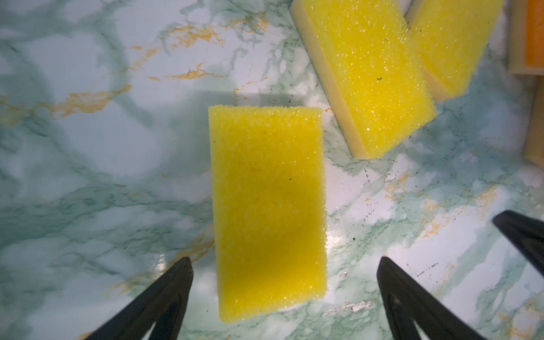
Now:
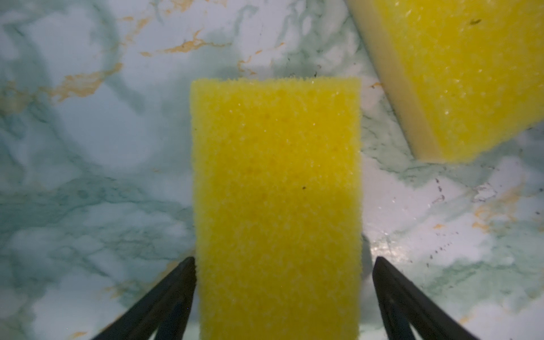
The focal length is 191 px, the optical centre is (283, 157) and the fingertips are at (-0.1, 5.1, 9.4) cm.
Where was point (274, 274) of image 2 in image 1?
[272, 239]
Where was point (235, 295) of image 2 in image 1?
[246, 259]
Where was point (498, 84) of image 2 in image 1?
[391, 113]
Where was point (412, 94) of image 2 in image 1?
[350, 118]
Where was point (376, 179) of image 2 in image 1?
[331, 171]
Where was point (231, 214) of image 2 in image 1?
[242, 201]
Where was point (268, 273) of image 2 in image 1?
[268, 239]
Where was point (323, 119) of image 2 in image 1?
[300, 133]
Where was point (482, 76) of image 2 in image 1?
[384, 109]
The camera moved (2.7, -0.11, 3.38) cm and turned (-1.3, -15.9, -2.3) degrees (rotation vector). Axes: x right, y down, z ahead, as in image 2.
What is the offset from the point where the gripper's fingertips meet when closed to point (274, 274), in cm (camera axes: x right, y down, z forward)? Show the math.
In image 1: (272, 239)
Lens distortion: small
Without the rotation = (272, 239) rotated by (1.3, 15.9, 2.3) degrees = (322, 236)
Shift in x = 322 - 274 = 48 px
Pixels from centre = 322 - 283 = 39 px
Depth = (focal length * move right - pixels from centre * move ahead) / shift = (191 * 2.7 - 39 * 3.38) / 48 = (515.7 - 131.82) / 48 = 383.88 / 48 = 8.0 cm
Right of the camera ≈ -0.4 cm
Down from the camera ≈ 4.6 cm
From the fingertips = (right, down, depth) - fingertips = (-0.4, 4.6, 8.0) - (-0.1, 5.1, 9.4) = (-0.3, -0.5, -1.4) cm
Between the fingers? maybe
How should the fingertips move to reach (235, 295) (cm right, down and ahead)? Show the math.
In image 1: (246, 259)
Lens distortion: small
Without the rotation = (246, 259) rotated by (1.3, 15.9, 2.3) degrees = (296, 251)
Shift in x = 296 - 235 = 61 px
Pixels from centre = 296 - 283 = 13 px
Depth = (focal length * move right - pixels from centre * move ahead) / shift = (191 * 2.7 - 13 * 3.38) / 61 = (515.7 - 43.94) / 61 = 471.76 / 61 = 7.7 cm
Right of the camera ≈ -2.0 cm
Down from the camera ≈ 5.2 cm
From the fingertips = (right, down, depth) - fingertips = (-2.0, 5.2, 7.7) - (-0.1, 5.1, 9.4) = (-1.9, 0.1, -1.7) cm
Between the fingers? yes
